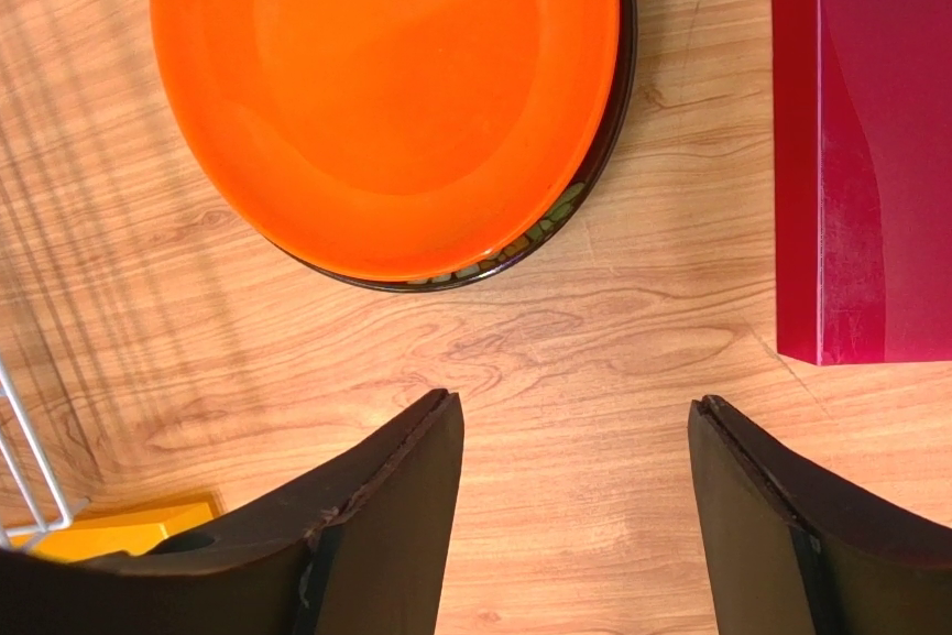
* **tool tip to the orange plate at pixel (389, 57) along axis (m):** 0.133
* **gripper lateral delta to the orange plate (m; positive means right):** -0.060
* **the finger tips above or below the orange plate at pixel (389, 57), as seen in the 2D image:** below
